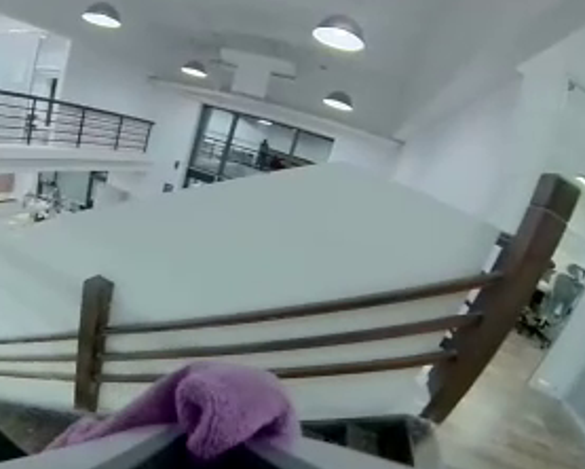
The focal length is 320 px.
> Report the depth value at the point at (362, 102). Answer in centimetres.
Somewhere near 616.6 centimetres.
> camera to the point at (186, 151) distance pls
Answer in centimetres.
Looks like 724.2 centimetres.
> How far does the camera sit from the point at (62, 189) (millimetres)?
Maybe 7822 millimetres.
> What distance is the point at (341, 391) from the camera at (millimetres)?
Looks like 1496 millimetres.
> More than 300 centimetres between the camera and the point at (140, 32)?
yes
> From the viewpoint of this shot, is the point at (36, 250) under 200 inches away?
yes
